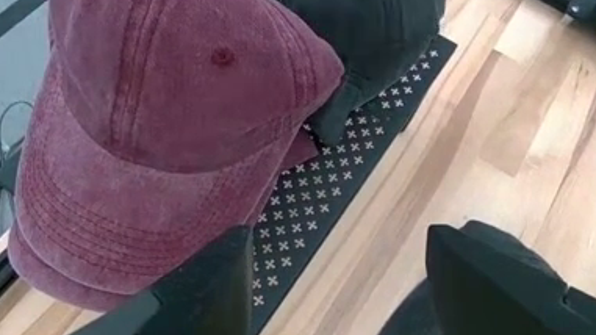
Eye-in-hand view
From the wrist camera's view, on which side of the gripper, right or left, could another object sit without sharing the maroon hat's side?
right
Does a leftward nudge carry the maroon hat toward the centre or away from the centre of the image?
away from the centre
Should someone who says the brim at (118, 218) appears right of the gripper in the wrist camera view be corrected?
yes
